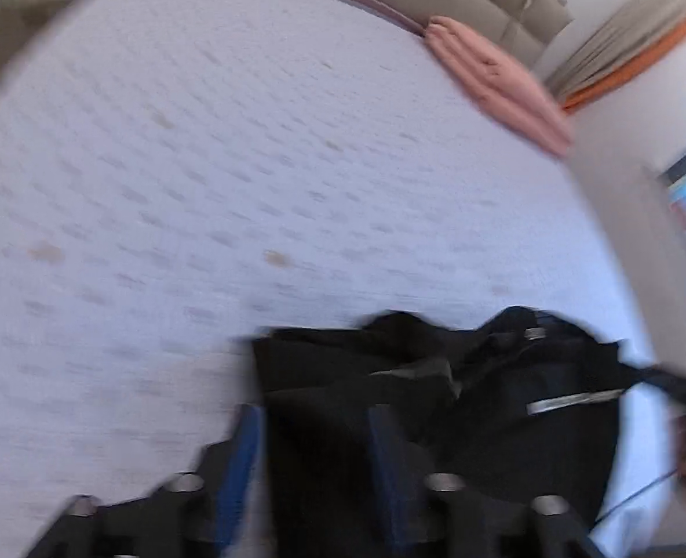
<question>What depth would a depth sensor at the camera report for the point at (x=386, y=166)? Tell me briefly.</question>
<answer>I'd say 510 millimeters.</answer>
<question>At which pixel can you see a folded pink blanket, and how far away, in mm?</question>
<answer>(x=492, y=80), 945 millimeters</answer>
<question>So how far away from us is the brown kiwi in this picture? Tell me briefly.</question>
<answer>I can't spot any brown kiwi.</answer>
